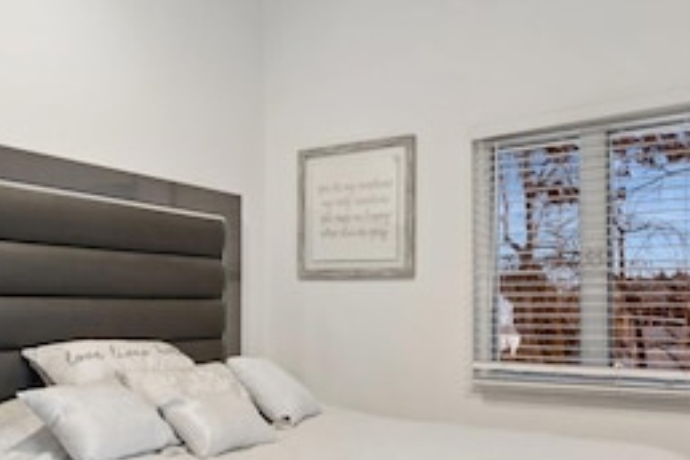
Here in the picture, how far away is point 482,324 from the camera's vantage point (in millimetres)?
3390

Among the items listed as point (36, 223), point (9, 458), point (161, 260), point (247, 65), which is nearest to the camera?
point (9, 458)

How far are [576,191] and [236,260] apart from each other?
1.60 m

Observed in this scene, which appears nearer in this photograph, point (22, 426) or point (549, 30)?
point (22, 426)

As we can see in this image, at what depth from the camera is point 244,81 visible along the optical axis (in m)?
3.98

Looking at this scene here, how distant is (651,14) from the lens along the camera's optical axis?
10.4 feet

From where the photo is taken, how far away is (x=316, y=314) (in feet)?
12.5

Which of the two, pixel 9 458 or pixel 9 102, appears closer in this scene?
pixel 9 458

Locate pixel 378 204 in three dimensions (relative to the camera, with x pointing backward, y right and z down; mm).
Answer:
(-3683, 146, -107)

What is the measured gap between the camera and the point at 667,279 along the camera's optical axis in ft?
10.1

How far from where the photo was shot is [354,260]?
3.71m

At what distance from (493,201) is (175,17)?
1.71 m

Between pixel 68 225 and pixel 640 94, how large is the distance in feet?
7.56

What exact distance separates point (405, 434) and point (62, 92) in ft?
6.21

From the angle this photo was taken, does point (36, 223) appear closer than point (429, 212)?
Yes

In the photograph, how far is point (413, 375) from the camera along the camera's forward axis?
351 cm

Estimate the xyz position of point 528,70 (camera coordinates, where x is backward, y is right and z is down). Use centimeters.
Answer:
(-340, 78, -67)

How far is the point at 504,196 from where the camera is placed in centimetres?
345

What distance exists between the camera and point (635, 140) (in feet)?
10.5

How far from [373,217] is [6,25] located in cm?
181

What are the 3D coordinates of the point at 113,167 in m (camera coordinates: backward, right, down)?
(-3.16, -1.00, -0.26)

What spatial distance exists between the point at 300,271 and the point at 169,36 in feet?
4.31

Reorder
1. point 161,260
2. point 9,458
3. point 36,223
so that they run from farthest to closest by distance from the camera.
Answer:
1. point 161,260
2. point 36,223
3. point 9,458
